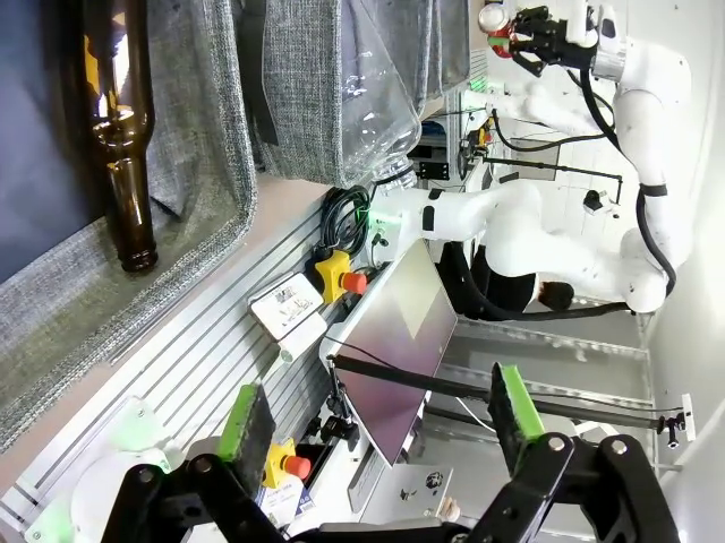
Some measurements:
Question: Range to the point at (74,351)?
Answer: 16.4 centimeters

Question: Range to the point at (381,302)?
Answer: 96.4 centimeters

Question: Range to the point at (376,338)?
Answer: 93.3 centimeters

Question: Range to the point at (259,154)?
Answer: 34.6 centimeters

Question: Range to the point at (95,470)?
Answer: 35.7 centimeters

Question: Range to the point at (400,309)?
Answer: 103.5 centimeters

